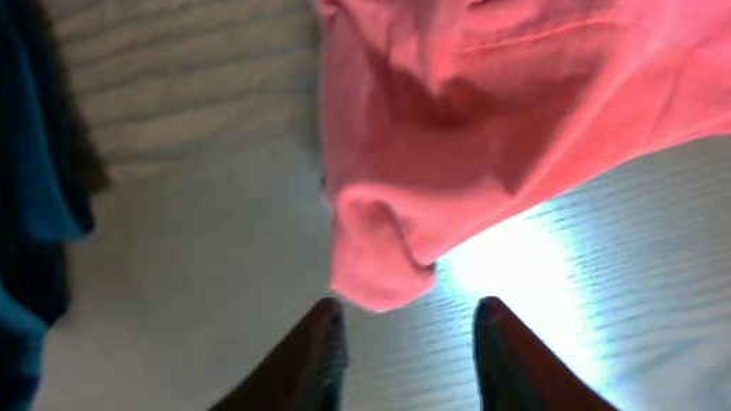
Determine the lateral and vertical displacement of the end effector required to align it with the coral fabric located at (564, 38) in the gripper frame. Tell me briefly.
Go 57 millimeters to the right and 39 millimeters up.
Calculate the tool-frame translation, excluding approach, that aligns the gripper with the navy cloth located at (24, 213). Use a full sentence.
The gripper should go 150 millimeters to the left and 25 millimeters down.
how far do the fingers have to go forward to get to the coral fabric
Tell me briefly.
Around 99 millimeters to go.
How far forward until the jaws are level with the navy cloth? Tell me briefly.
About 78 millimeters, forward only.
